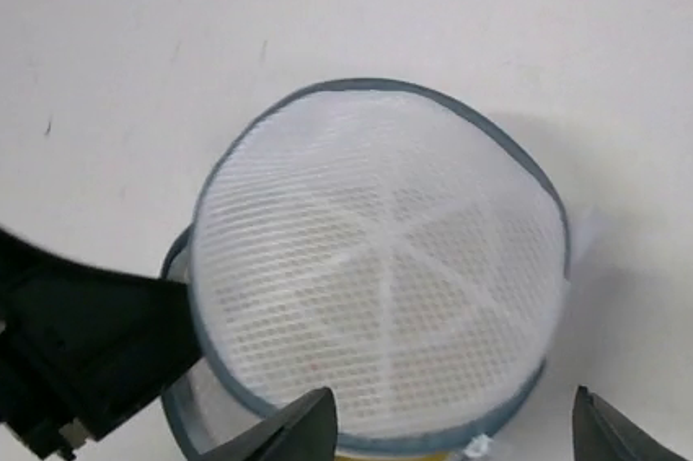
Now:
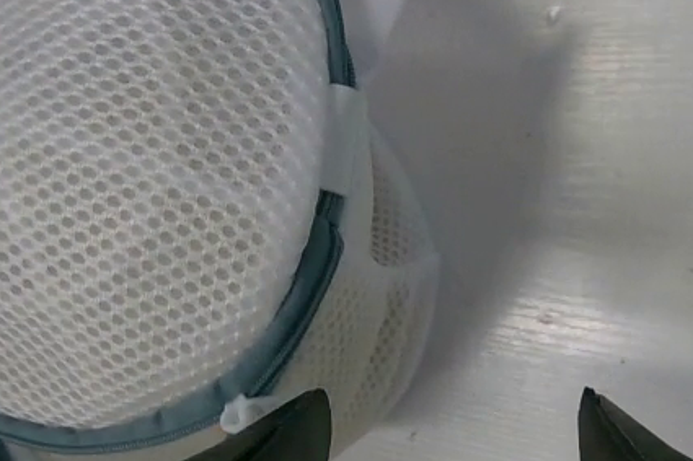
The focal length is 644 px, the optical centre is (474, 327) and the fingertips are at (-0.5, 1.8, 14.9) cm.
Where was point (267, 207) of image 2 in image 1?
[532, 333]
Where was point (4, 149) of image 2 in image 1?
[383, 256]
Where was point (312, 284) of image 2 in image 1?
[528, 387]
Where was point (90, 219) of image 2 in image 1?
[429, 310]
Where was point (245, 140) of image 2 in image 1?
[530, 294]
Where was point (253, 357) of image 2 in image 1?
[498, 413]
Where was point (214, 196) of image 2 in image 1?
[504, 319]
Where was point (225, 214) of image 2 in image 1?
[507, 330]
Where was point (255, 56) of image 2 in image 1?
[538, 253]
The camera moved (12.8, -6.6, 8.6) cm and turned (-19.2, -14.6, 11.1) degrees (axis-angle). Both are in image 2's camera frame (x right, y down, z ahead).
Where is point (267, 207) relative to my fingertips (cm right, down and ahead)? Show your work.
In image 1: (532, 333)
Lens distortion: small
Without the rotation = (532, 333) rotated by (19.2, 14.6, -11.1) degrees = (692, 73)
Shift in x = 692 − 267 = 425 px
Pixels from centre = 692 − 474 = 218 px
Depth = (focal length × move right − pixels from centre × move ahead) / shift = (644 × 12.8 − 218 × 8.6) / 425 = (8243.2 − 1874.8) / 425 = 6368.4 / 425 = 15.0 cm
Right of the camera = (x − centre x) × depth / focal length = (267 − 474) × 15.0 / 644 = -4.8 cm
Down from the camera = (y − centre y) × depth / focal length = (207 − 327) × 15.0 / 644 = -2.8 cm
Offset = (right, down, depth) − fingertips = (-4.8, -2.8, 15.0) − (-0.5, 1.8, 14.9) = (-4.3, -4.6, 0.1) cm
Would the fingertips close on that exact spot? no
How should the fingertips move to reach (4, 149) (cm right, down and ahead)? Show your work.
In image 1: (383, 256)
Lens distortion: small
Without the rotation = (383, 256) rotated by (19.2, 14.6, -11.1) degrees = (512, 26)
Shift in x = 512 − 4 = 508 px
Pixels from centre = 512 − 474 = 38 px
Depth = (focal length × move right − pixels from centre × move ahead) / shift = (644 × 12.8 − 38 × 8.6) / 508 = (8243.2 − 326.8) / 508 = 7916.4 / 508 = 15.6 cm
Right of the camera ≈ -11.6 cm
Down from the camera ≈ -4.4 cm
Offset = (right, down, depth) − fingertips = (-11.6, -4.4, 15.6) − (-0.5, 1.8, 14.9) = (-11.1, -6.2, 0.7) cm
Would the fingertips close on that exact spot? no
